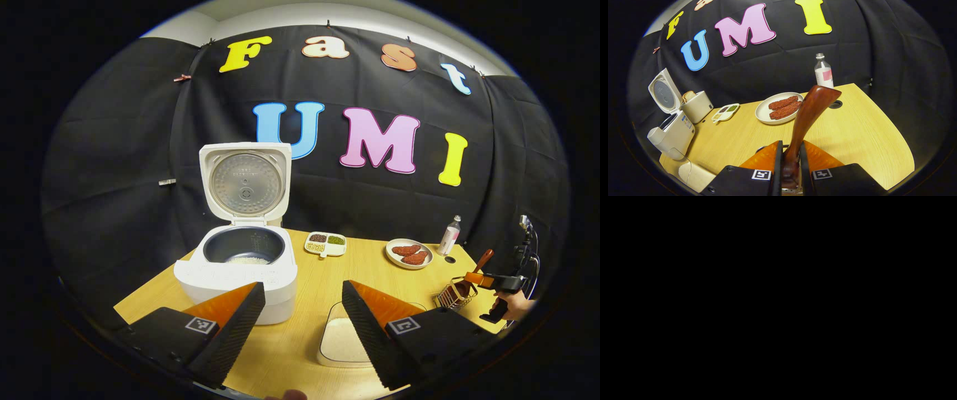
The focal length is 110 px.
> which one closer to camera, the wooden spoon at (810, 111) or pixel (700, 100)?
wooden spoon at (810, 111)
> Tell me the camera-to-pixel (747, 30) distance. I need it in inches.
19.0
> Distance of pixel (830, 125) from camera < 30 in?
Yes
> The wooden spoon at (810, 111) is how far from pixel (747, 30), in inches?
24.8
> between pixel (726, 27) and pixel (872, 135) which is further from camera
pixel (726, 27)
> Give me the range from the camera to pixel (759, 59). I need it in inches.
22.4
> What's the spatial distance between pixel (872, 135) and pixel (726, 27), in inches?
34.1
